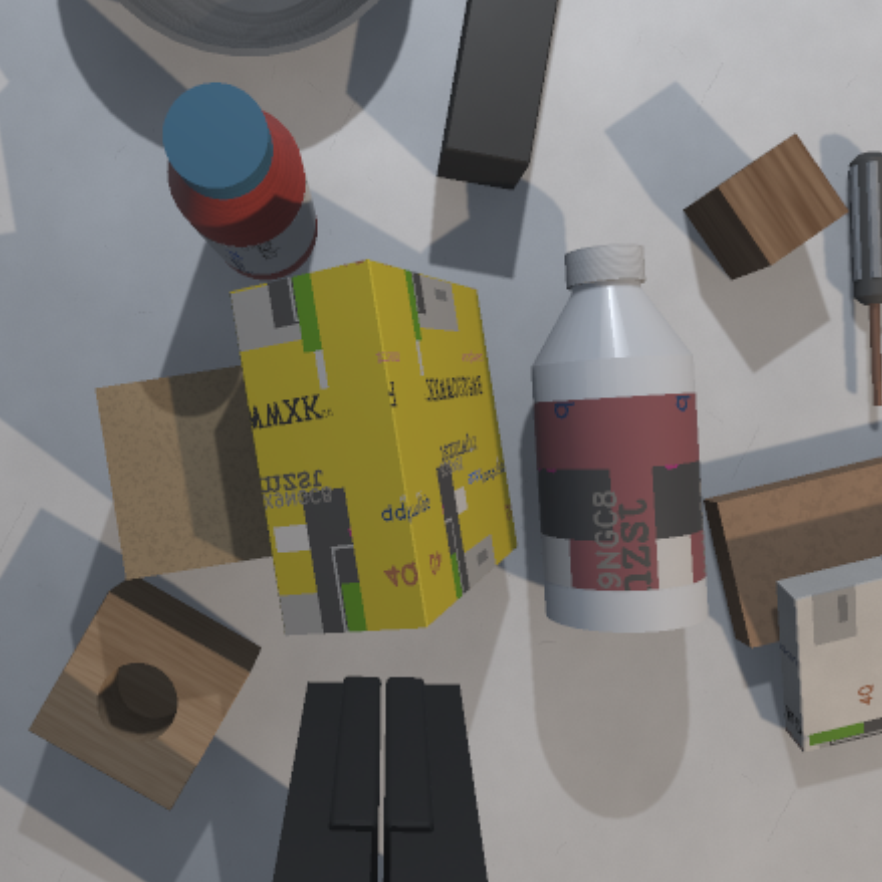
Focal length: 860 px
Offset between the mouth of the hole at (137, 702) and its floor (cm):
3
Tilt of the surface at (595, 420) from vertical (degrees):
62
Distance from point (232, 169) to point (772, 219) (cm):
21
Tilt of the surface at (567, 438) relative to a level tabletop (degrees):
50
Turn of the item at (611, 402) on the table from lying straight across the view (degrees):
87
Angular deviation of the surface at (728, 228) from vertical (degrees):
0
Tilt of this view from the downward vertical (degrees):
5
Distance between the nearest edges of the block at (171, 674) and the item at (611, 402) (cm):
12
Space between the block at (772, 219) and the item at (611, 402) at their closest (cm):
4
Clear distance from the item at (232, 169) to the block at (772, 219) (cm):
16
